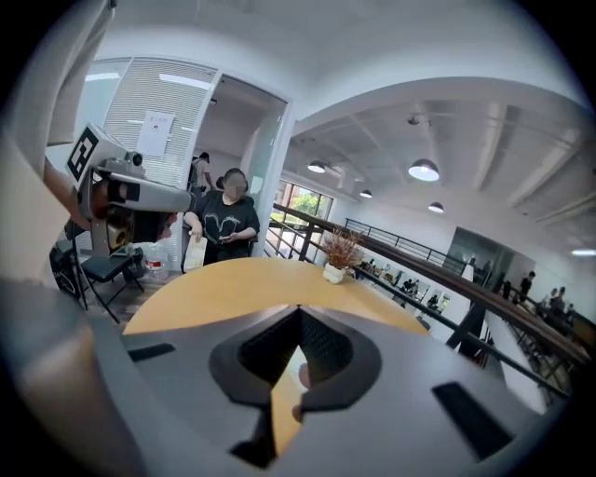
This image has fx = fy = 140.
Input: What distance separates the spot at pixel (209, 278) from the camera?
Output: ~16.4 inches
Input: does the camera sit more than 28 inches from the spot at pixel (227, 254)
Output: yes
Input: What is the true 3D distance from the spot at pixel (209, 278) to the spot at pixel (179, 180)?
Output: ~44.3 inches
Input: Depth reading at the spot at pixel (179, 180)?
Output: ~38.2 inches
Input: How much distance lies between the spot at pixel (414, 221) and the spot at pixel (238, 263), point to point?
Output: ~194.1 inches
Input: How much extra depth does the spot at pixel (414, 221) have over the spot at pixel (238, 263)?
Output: ~119.4 inches
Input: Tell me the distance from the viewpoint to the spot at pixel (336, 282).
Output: ~24.4 inches
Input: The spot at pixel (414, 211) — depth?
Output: ~141.2 inches
